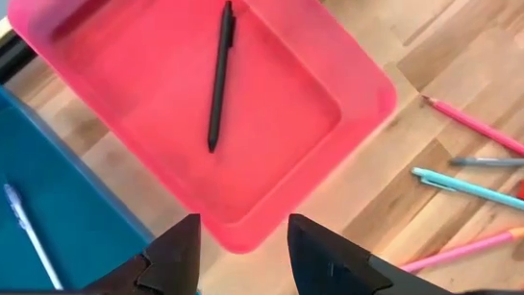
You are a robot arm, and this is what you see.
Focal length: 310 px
1. Imagine someone sliding the black pen seen at column 229, row 20 over to the pink pencil seen at column 481, row 128. Right or left, in the image?
(a) left
(b) right
b
2. In the image, should the black pen seen at column 229, row 20 move up or down to reach the pink pencil seen at column 481, row 128?
(a) down
(b) up
a
